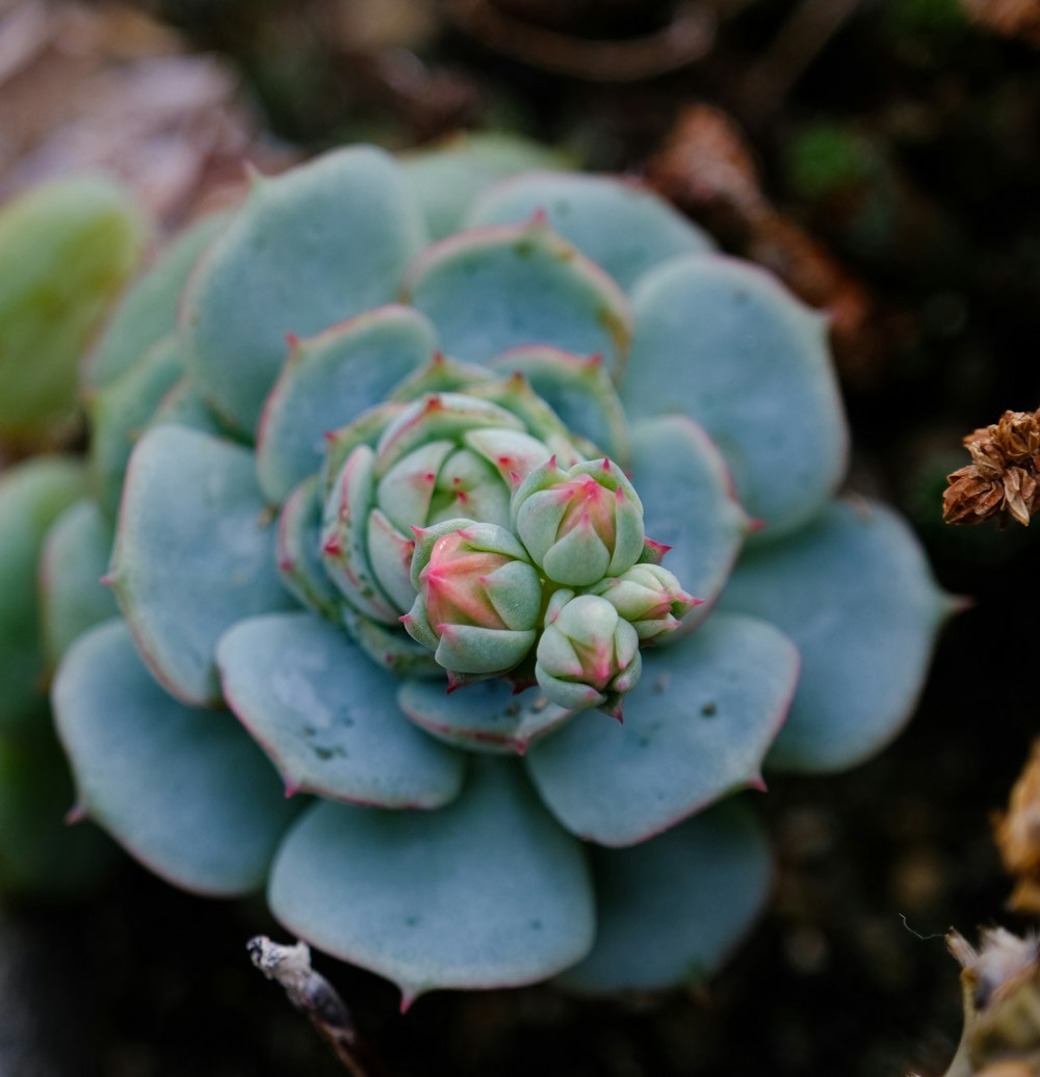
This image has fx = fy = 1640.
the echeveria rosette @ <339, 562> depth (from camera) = 17.3 cm
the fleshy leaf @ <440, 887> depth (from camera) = 17.6 cm
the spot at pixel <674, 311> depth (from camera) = 19.3 cm
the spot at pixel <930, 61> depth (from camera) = 22.9 cm
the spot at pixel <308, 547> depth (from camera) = 18.1 cm
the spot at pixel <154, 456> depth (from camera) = 18.0 cm
